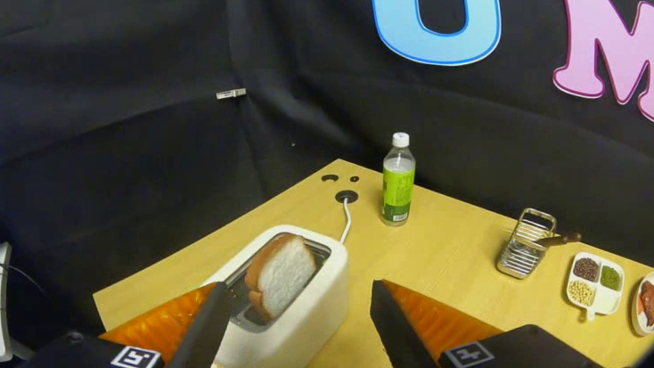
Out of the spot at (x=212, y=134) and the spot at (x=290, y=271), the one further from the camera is the spot at (x=212, y=134).
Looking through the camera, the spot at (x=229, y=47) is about 83.3 centimetres away.
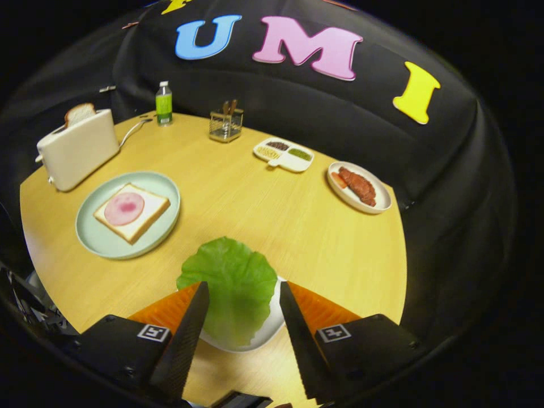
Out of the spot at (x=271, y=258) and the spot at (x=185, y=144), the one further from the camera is the spot at (x=185, y=144).
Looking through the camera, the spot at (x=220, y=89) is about 58.9 centimetres away.
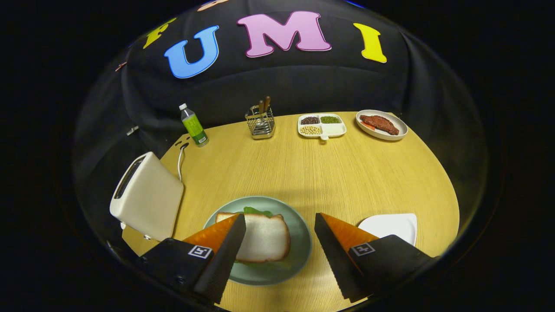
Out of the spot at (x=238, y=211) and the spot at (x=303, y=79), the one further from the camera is the spot at (x=303, y=79).
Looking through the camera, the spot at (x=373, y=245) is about 6.4 centimetres away.
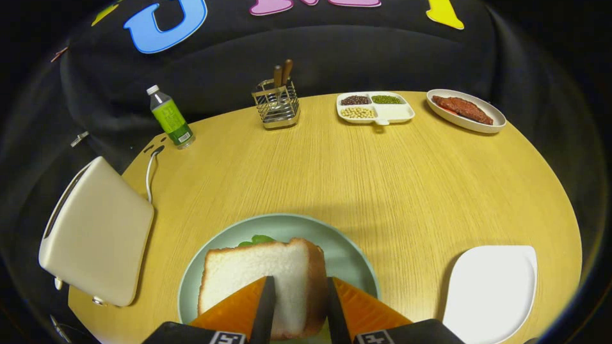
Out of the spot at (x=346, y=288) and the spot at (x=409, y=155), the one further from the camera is the spot at (x=409, y=155).
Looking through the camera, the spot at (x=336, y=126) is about 40.5 centimetres away.
